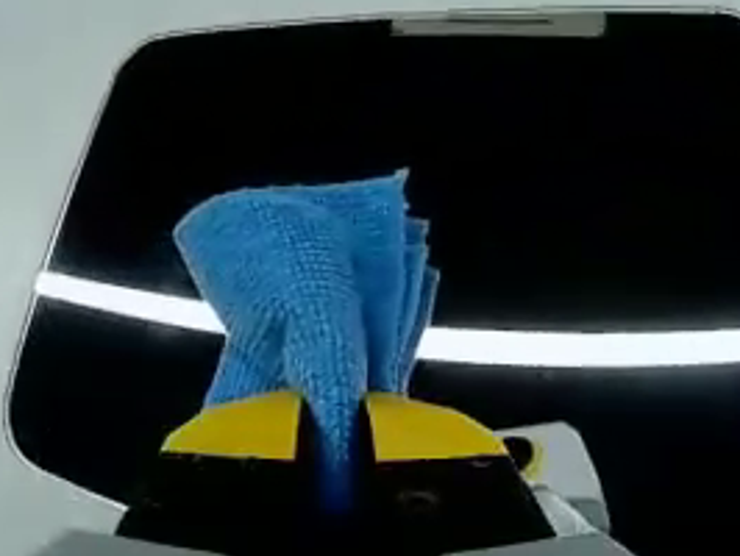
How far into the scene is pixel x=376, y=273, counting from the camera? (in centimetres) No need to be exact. The estimated depth of pixel x=376, y=273 from the camera is 13cm.
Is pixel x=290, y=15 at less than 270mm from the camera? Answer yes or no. Yes.
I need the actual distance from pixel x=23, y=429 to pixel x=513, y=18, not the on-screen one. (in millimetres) The distance from pixel x=23, y=429 to pixel x=513, y=18 is 207mm.
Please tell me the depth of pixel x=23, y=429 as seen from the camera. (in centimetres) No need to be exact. From the lens, pixel x=23, y=429 is about 16cm away.
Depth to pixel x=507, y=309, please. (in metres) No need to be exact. The distance from the camera to pixel x=507, y=309 is 0.14m.
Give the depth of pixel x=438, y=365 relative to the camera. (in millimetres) The range from the camera to pixel x=438, y=365 is 143mm.
